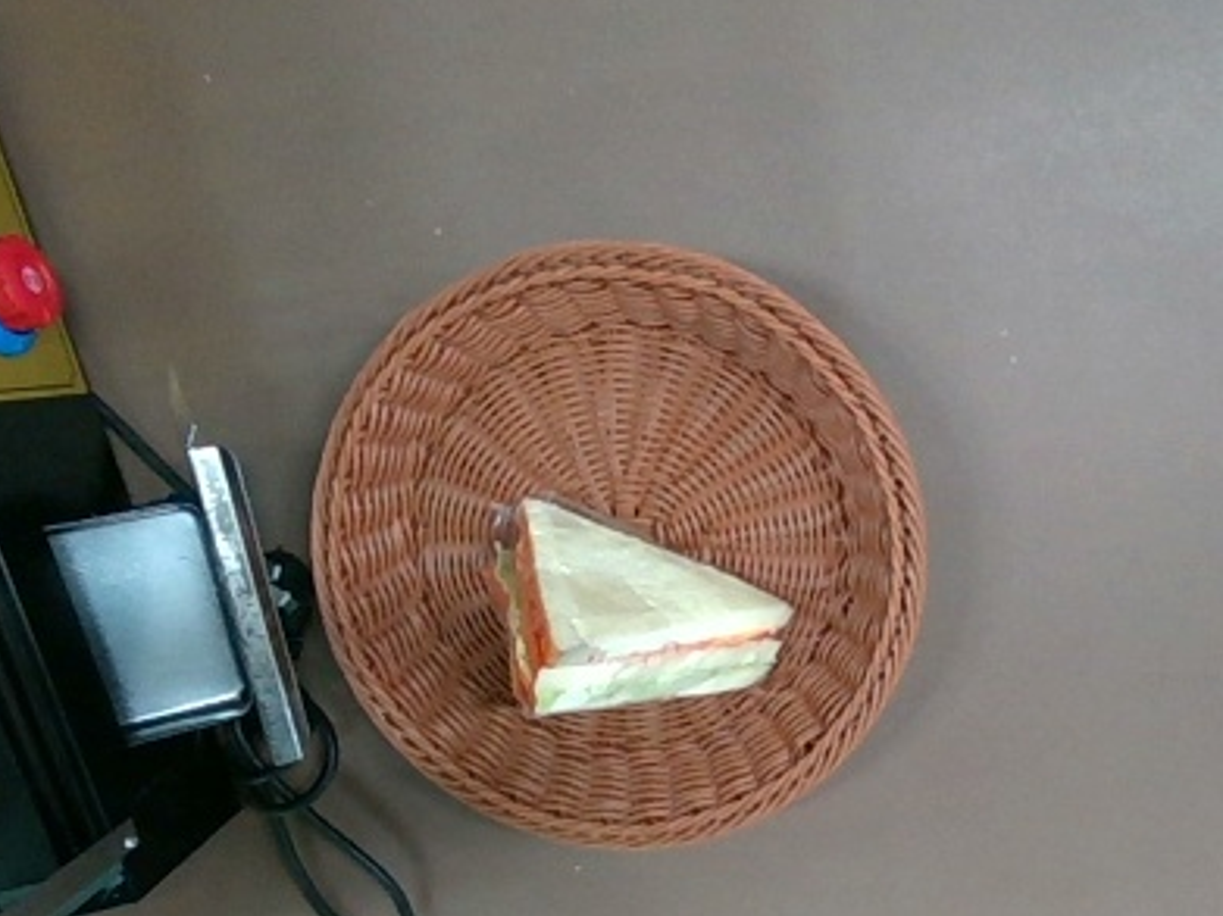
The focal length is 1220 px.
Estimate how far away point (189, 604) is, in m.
0.584
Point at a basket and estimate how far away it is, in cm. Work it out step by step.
Pixel: (717, 392)
Opposite edges: (314, 545), (927, 545)
Size in the image = 927 - 314 = 613 px
Actual size ≈ 28.9 cm
Distance = focal length * actual size / size in the image = 1220 * 28.9 / 613 = 57.5 cm
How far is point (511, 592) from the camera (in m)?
0.572
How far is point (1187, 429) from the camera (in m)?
0.617
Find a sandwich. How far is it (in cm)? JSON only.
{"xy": [633, 617], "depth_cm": 53.6}
